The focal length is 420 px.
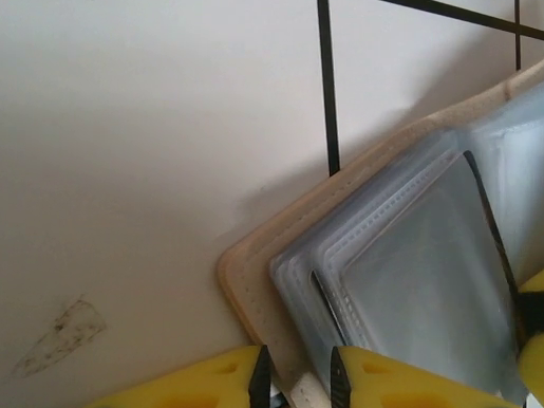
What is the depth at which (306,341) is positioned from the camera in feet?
0.300

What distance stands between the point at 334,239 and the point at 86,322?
50 mm

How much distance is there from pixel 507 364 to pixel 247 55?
4.71 inches

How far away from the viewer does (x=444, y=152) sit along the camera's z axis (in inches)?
4.36

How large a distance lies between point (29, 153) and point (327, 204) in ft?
0.208

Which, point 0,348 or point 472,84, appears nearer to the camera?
point 0,348

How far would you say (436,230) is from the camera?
0.339 feet

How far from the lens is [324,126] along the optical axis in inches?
4.09

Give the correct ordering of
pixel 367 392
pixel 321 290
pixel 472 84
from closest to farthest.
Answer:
pixel 367 392, pixel 321 290, pixel 472 84

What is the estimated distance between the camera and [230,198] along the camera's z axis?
90 mm

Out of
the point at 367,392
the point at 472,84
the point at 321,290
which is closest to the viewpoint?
the point at 367,392

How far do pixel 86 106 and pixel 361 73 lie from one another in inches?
2.72

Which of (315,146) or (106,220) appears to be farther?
(315,146)

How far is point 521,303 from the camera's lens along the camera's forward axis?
0.129m

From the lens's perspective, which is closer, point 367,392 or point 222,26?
point 367,392

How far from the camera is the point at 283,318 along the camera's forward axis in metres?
0.093

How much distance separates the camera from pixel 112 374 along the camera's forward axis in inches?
3.04

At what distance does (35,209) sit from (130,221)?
0.050 ft

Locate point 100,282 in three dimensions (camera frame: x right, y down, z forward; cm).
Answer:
(-3.1, 1.4, 7.6)

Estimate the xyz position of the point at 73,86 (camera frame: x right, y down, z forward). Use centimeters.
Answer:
(-3.4, -2.0, 7.3)

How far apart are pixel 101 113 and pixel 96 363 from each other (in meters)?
0.044

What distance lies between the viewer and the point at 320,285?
0.286 feet

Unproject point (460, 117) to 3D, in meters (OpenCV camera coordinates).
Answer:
(0.060, -0.028, 0.131)
